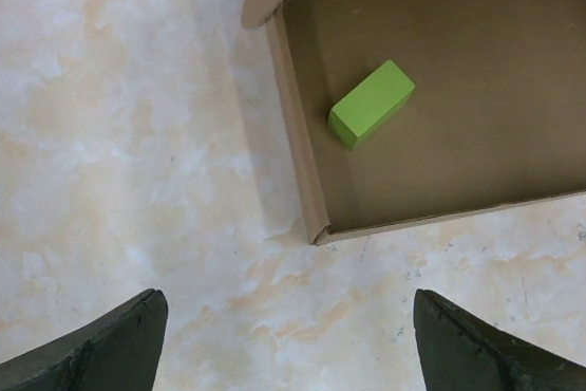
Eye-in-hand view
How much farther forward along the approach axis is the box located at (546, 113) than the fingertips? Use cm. 18.4
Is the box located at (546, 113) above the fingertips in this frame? Yes.
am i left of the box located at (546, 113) Yes.
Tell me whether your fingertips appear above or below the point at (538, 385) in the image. Above.
